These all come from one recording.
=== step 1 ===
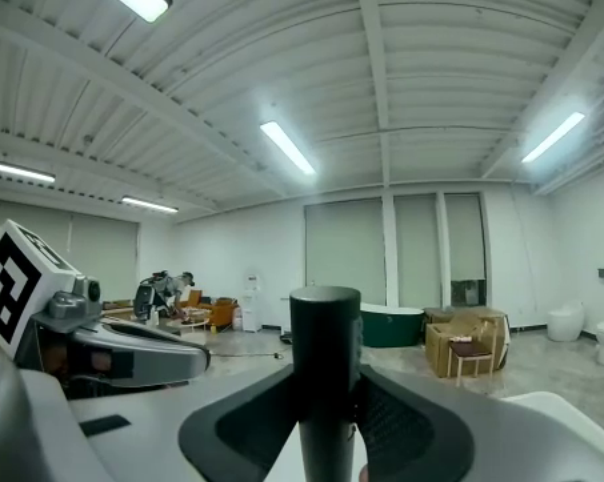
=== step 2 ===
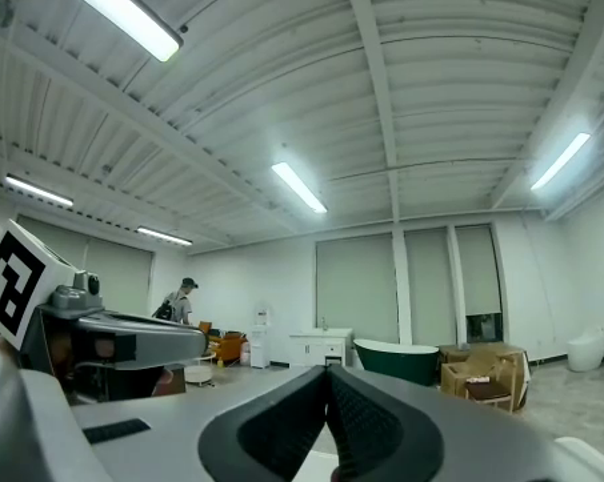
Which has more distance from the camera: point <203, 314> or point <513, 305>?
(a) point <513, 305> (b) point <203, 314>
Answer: b
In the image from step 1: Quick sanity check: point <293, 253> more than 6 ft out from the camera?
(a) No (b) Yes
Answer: b
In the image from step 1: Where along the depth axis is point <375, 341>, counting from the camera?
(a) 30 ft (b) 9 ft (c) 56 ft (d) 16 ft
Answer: b
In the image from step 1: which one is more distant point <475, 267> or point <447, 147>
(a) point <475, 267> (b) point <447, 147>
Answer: a
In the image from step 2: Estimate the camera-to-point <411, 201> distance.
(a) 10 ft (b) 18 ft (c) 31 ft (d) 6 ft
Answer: a
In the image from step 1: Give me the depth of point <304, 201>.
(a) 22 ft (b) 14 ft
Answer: b
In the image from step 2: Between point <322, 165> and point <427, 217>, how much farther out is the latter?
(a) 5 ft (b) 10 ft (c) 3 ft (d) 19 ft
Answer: c
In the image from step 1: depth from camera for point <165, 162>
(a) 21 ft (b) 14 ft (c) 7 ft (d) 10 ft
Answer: d
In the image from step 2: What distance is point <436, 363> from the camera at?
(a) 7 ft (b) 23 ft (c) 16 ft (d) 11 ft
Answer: a
